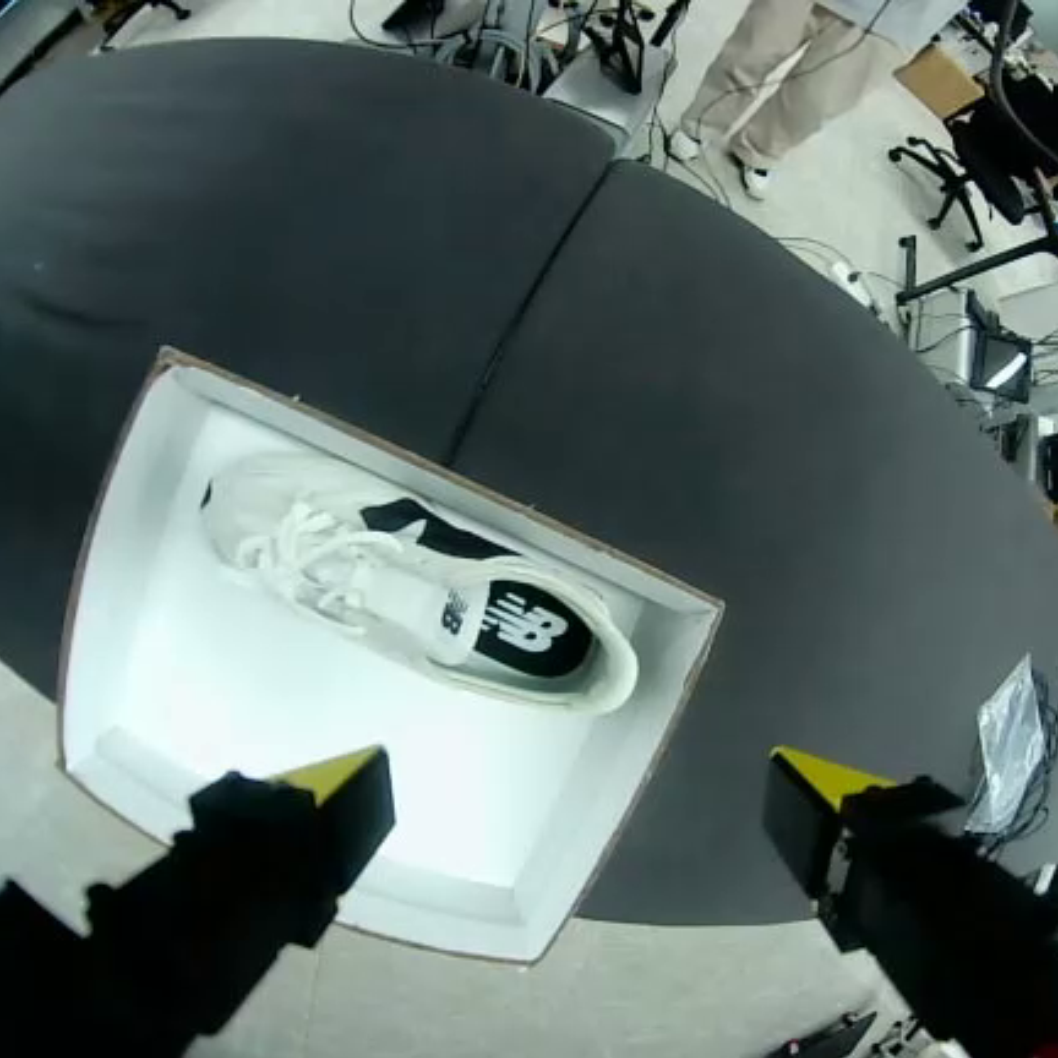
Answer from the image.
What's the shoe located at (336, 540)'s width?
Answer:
Edge to edge, the shoe located at (336, 540) spans 83 millimeters.
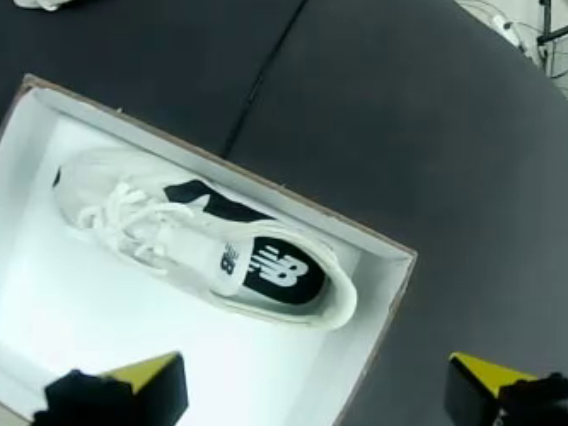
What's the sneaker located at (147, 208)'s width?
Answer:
Edge to edge, the sneaker located at (147, 208) spans 83 millimeters.
